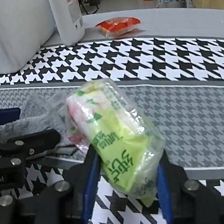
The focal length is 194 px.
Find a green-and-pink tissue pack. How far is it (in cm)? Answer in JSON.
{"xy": [116, 140], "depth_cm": 10.1}
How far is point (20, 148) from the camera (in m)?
0.13
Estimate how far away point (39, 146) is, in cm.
14.7
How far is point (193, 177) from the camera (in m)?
0.14
